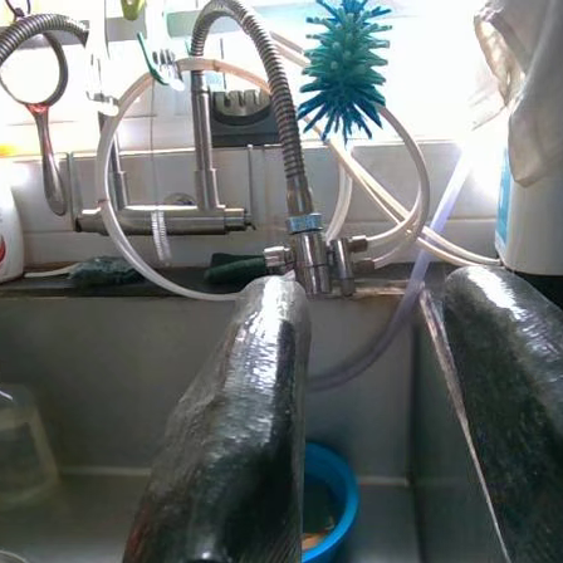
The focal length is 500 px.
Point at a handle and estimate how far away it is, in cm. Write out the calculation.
Location: (52, 182)
Endpoints: (37, 104), (59, 215)
Size in the image = √((59 - 37)² + (215 - 104)²) = 113 px
Actual size ≈ 12.1 cm
Distance from the camera = focal length · actual size / size in the image = 500 · 12.1 / 113 = 53.5 cm
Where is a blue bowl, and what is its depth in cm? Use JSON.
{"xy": [326, 468], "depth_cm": 49.8}
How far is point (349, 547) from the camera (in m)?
0.458
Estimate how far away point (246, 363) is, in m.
0.065
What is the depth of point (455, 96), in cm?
49.2
